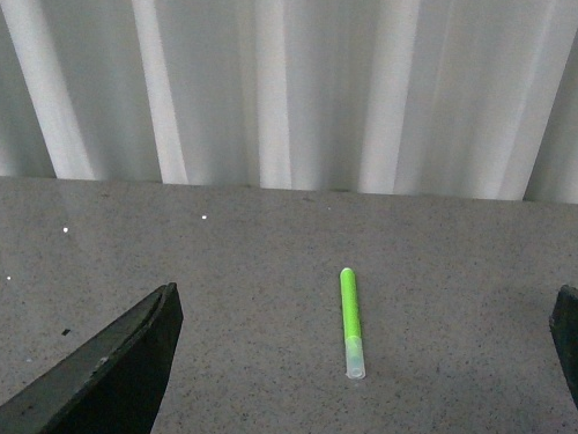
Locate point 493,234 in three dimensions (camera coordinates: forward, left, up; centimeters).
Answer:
(58.6, -26.7, -2.3)

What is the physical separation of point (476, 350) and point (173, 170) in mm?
467

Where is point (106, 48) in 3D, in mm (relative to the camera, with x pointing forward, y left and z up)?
(620, 241, 224)

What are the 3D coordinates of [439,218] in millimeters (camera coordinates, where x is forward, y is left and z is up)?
(618, -206, -2)

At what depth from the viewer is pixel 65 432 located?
0.213 ft

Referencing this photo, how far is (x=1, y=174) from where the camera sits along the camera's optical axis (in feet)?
2.356

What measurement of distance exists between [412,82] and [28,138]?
56.7 cm

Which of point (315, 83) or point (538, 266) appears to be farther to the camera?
point (315, 83)

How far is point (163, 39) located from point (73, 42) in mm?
134

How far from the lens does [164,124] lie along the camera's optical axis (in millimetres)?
632

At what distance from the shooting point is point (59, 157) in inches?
27.07

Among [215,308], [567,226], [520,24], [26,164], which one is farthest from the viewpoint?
[26,164]

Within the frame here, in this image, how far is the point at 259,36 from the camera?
56.4 cm

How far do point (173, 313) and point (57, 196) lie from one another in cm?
64.2

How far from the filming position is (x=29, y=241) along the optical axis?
576 mm

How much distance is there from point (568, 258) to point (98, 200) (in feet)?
2.029

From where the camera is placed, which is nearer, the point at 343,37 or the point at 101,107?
the point at 343,37

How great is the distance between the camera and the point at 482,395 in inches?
15.19

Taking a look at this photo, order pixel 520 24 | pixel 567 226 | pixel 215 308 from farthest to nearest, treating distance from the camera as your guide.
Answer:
pixel 567 226 → pixel 520 24 → pixel 215 308

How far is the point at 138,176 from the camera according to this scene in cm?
73.6

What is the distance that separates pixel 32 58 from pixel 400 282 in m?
0.529

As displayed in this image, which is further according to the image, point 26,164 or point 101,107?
point 26,164

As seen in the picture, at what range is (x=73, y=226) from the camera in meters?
0.602
